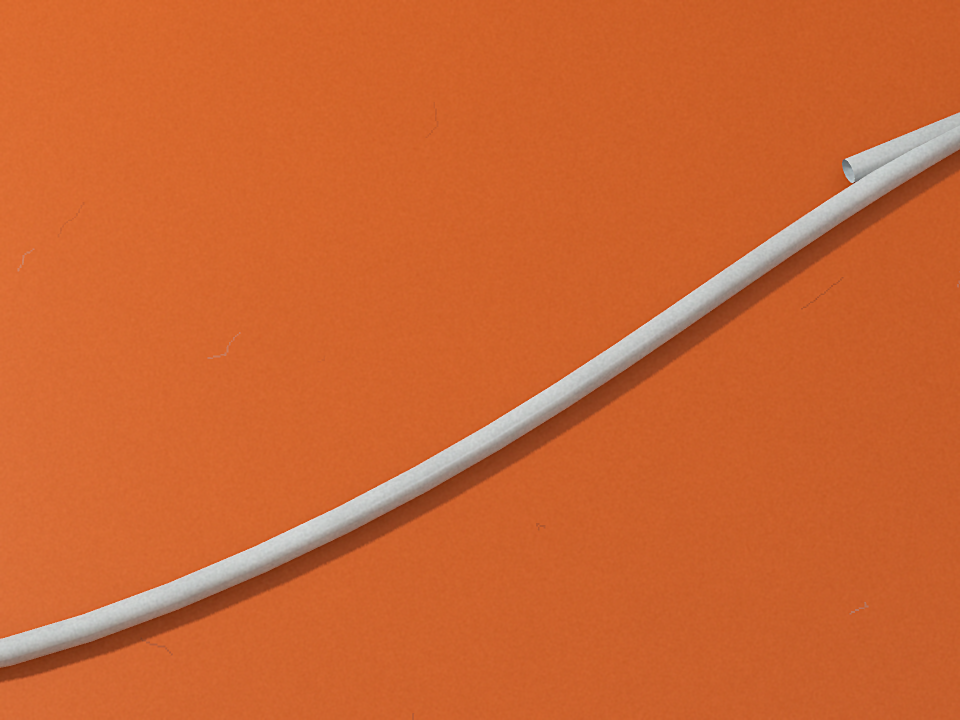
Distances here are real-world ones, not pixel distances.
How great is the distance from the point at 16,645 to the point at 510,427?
0.122 meters

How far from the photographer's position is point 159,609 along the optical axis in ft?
1.694

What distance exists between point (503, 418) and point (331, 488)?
0.043m

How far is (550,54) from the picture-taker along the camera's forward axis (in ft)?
1.908

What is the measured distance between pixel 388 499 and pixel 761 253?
109 millimetres

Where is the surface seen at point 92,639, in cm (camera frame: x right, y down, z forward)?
(-8.7, 6.3, 51.5)

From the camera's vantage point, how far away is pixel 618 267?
558 mm

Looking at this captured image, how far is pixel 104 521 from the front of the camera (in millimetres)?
530

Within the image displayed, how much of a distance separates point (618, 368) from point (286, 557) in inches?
3.55

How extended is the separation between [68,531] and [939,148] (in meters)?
0.230

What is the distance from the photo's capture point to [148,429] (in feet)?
1.769

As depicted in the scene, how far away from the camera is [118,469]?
53.5 centimetres

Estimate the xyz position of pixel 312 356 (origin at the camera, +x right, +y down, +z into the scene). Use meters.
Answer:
(-0.040, -0.001, 0.547)

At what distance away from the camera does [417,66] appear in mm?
580

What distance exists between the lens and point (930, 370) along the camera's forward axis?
549 mm

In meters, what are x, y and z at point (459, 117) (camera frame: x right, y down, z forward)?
(-0.005, -0.061, 0.574)

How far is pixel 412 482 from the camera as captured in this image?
20.80 inches

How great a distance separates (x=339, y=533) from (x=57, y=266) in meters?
0.099
